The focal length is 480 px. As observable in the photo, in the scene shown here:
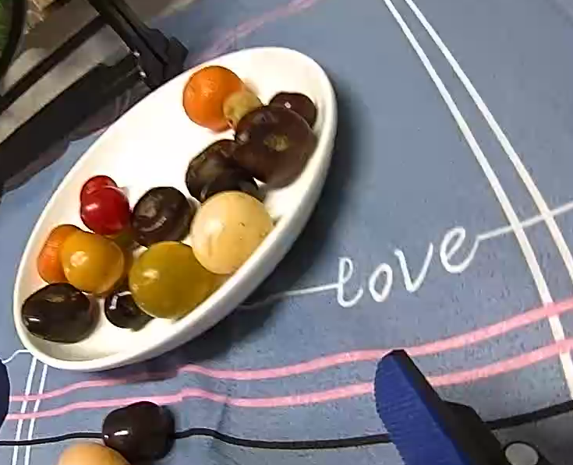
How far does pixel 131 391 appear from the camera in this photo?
0.776ft

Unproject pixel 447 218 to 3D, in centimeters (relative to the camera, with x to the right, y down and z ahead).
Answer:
(6.9, -0.6, 19.6)

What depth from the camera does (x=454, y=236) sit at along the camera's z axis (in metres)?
0.189

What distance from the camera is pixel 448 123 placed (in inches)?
8.75

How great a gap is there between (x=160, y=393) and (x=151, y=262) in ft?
0.226

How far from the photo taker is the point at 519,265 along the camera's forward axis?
0.164 metres

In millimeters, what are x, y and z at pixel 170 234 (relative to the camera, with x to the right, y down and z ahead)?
(-68, 1, 277)

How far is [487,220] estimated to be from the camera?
0.601ft

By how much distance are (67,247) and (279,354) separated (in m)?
0.156

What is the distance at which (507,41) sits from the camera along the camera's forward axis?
0.227 m

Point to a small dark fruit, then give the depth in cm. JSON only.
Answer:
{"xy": [138, 428], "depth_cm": 19.7}

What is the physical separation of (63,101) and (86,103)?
1.10 inches

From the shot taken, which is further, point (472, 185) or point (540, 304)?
point (472, 185)

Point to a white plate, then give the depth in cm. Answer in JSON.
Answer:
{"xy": [310, 184], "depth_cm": 21.1}

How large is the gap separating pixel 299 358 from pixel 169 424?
0.069 meters

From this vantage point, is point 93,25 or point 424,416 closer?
point 424,416

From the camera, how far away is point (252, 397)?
20.0 centimetres

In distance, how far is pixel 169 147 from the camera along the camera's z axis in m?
0.363

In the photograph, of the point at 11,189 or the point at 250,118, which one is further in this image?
the point at 11,189
